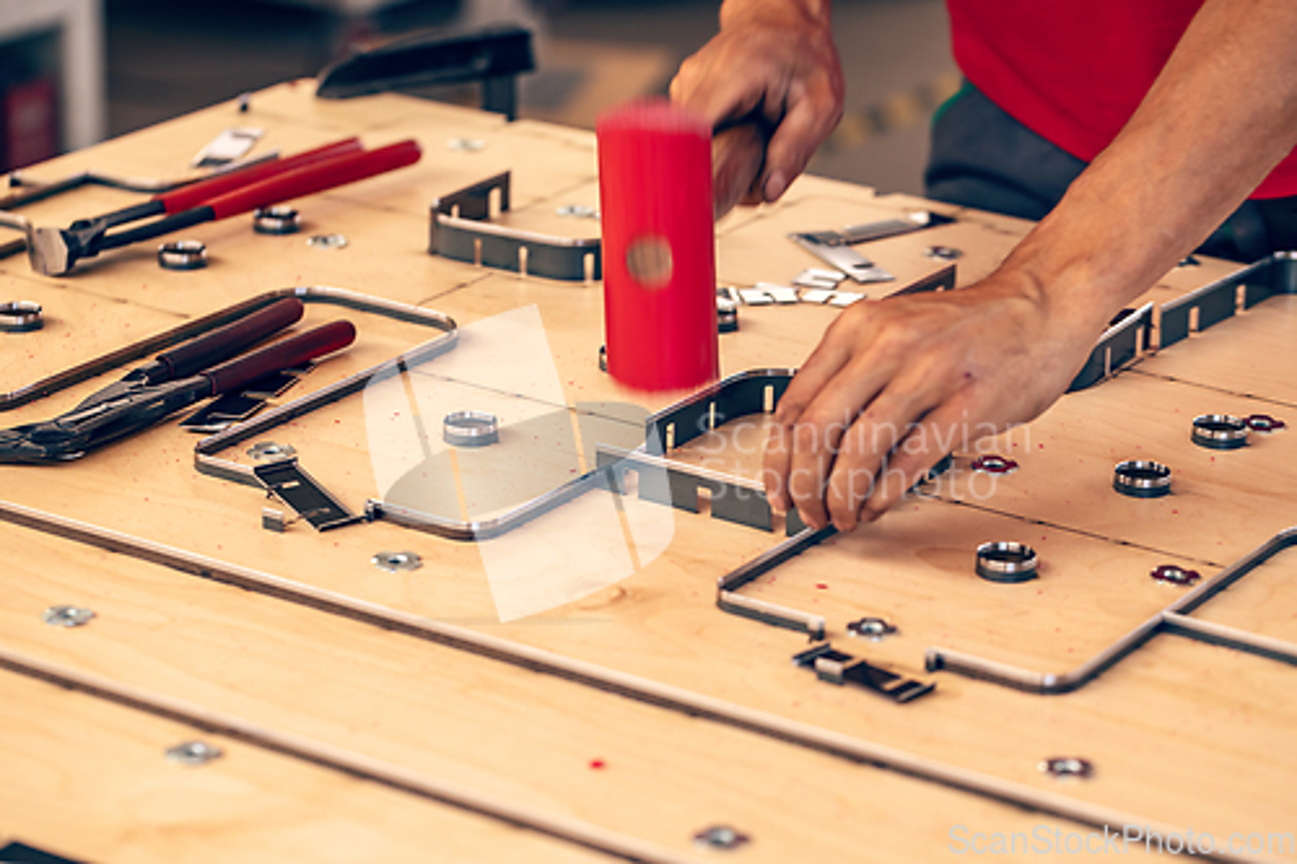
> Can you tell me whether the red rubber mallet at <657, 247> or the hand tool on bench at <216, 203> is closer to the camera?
Of the red rubber mallet at <657, 247> and the hand tool on bench at <216, 203>, the camera is closer to the red rubber mallet.
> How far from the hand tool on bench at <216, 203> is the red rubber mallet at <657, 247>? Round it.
A string stretched from the red rubber mallet at <657, 247> to the hand tool on bench at <216, 203> would measure 0.4 metres.
